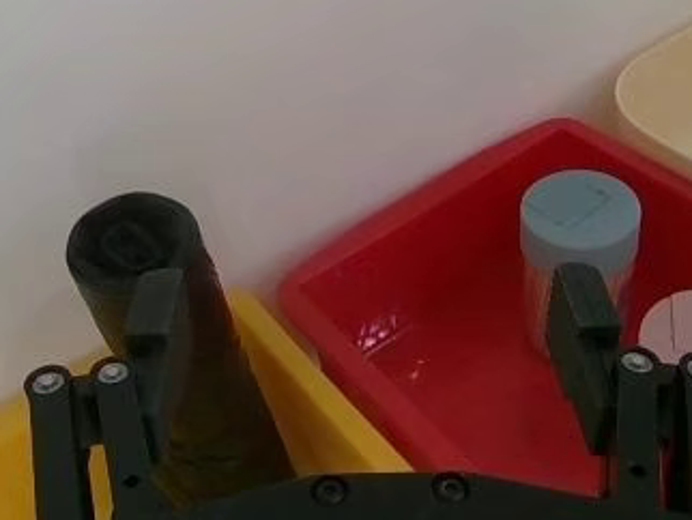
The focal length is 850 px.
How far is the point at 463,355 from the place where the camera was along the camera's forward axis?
1.359 feet

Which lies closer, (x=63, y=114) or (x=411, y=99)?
(x=63, y=114)

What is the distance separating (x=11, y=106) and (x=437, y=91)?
0.19 metres

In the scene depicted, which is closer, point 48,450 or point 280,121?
point 48,450

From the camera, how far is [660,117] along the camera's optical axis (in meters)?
0.48

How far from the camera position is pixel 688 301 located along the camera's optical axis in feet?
1.03

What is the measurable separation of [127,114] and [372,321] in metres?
0.16

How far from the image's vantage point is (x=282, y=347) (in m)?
0.35

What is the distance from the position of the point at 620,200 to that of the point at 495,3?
0.351ft

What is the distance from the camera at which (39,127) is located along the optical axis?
294mm

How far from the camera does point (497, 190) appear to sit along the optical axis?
41.9cm

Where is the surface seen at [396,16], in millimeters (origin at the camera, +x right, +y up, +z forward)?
(21, 104, 354)

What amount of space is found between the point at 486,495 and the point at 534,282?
0.897 ft

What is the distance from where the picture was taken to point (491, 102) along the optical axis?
1.358ft

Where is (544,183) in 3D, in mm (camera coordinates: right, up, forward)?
(88, 34, 372)

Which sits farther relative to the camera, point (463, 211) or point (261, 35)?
point (463, 211)

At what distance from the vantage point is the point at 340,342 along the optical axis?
13.76 inches

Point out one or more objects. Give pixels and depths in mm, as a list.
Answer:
- taller plain black roll (224, 398): 298 mm
